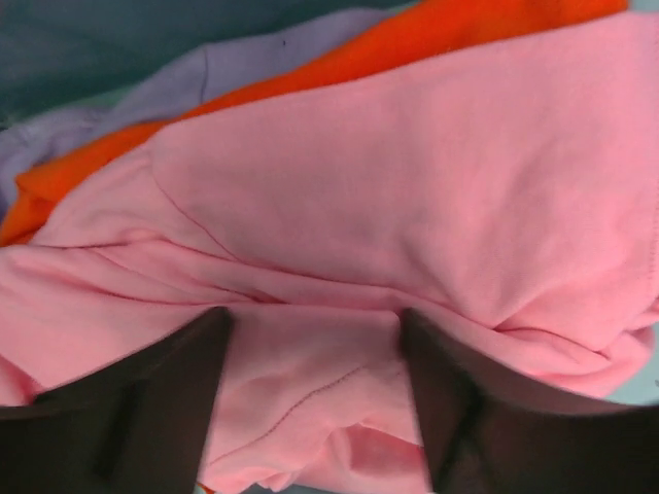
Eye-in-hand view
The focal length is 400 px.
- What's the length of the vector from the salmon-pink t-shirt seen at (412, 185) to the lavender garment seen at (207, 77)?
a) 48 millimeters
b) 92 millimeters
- b
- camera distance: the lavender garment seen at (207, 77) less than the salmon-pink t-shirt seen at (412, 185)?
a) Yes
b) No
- b
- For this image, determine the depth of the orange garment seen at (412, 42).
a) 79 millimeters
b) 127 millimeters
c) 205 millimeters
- b
